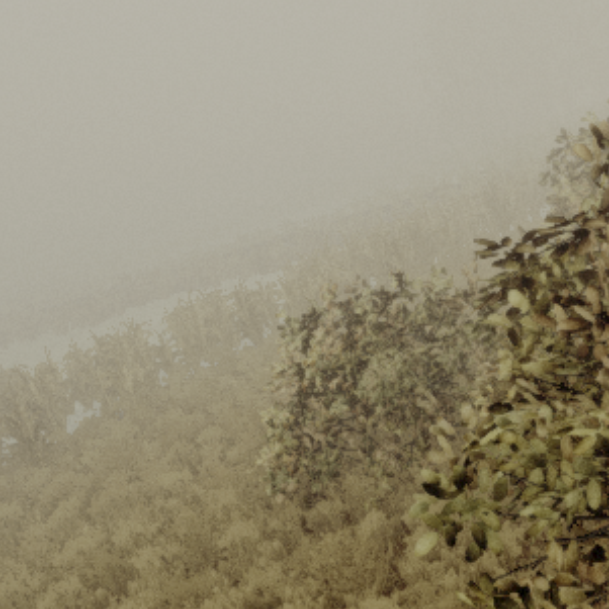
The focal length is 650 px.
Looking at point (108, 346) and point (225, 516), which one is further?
point (108, 346)

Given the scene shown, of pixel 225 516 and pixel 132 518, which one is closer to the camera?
pixel 225 516

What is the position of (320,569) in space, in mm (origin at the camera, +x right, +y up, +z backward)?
(227, -2795, -7064)

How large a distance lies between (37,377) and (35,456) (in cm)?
306

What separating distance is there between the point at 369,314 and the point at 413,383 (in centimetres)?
120

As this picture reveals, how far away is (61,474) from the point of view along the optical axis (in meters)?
13.0

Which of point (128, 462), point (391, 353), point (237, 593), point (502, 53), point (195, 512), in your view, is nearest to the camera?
point (237, 593)

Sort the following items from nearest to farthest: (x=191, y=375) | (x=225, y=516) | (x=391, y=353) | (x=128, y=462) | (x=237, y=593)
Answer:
(x=237, y=593)
(x=391, y=353)
(x=225, y=516)
(x=128, y=462)
(x=191, y=375)

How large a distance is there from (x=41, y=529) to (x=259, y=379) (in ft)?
14.6

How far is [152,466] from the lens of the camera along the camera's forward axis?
11582 mm

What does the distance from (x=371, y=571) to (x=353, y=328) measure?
3055mm

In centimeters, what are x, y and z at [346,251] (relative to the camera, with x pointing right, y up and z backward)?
(144, 167, -2006)

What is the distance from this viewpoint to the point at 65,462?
13.5 metres

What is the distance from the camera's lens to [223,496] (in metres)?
8.93

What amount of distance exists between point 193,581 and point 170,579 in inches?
10.9

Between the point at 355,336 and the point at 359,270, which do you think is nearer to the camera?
the point at 355,336

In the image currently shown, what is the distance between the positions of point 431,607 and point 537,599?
2.82 meters

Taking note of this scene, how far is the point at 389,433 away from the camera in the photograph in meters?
8.23

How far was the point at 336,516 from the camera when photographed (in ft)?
26.8

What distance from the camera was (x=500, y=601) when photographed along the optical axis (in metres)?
3.10
